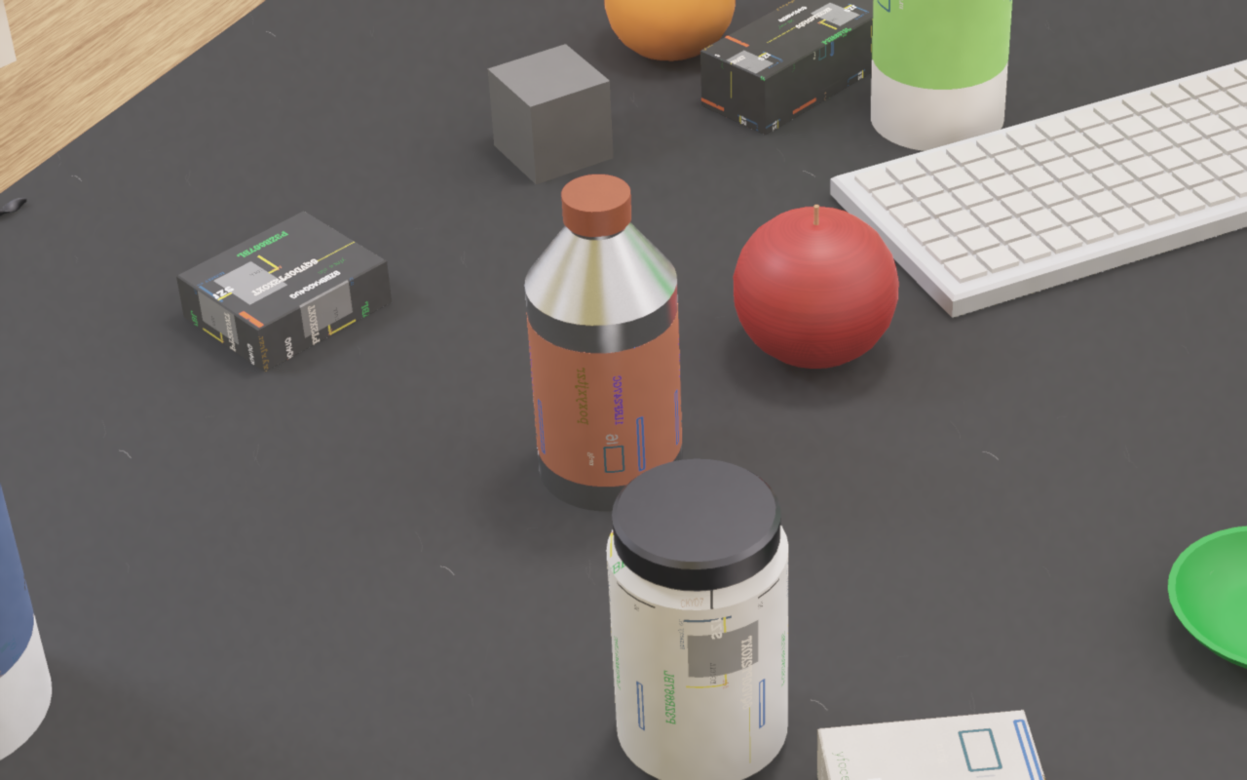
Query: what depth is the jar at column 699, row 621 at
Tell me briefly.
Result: I'd say 0.90 m.
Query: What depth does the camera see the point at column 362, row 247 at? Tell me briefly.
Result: 1.23 m or so.
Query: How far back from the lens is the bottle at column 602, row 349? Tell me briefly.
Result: Depth: 1.04 m.
